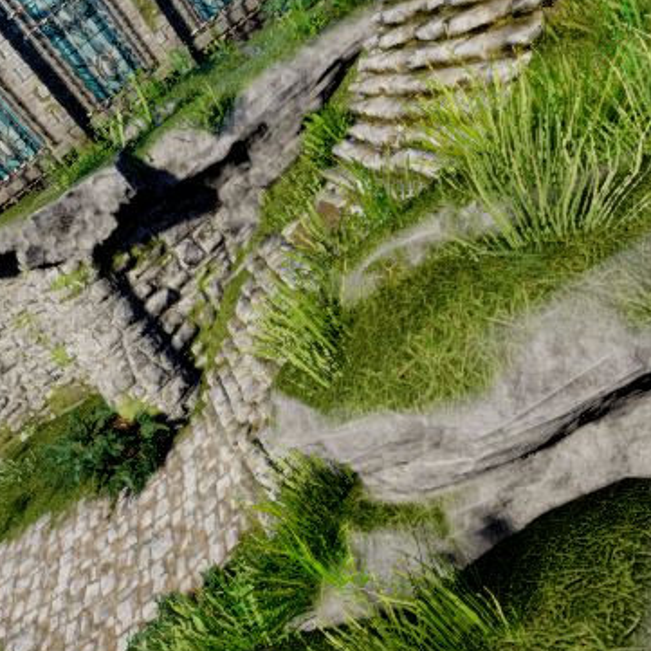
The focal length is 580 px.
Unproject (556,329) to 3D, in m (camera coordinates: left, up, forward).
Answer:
(-1.23, -0.04, 3.06)

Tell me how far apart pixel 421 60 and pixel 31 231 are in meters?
6.60

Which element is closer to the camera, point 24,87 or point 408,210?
point 408,210

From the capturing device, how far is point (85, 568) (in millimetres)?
9311

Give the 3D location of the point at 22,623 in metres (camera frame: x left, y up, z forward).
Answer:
(5.00, -4.95, 9.18)

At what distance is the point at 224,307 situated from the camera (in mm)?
11236

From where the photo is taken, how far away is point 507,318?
3.17m

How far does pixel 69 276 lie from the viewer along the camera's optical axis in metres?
10.2

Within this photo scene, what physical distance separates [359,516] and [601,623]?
1.65m

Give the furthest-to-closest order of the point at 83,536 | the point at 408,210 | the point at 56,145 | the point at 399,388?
the point at 56,145 > the point at 83,536 > the point at 408,210 > the point at 399,388

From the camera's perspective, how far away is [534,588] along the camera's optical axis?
3.10m

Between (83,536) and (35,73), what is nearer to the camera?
(83,536)

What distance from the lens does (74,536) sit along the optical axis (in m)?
10.2

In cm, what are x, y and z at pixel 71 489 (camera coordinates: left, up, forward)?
(460, -303, 1032)

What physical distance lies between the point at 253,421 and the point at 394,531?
5020 mm

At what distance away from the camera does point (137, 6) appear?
43.6 feet

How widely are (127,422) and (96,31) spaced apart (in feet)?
29.1

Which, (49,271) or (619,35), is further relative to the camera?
(49,271)

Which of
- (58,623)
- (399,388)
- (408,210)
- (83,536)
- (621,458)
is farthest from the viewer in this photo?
(83,536)

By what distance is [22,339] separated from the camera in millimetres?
14487

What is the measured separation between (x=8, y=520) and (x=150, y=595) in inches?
226

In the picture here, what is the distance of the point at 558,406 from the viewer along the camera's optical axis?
3054 mm

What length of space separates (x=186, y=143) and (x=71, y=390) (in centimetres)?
776
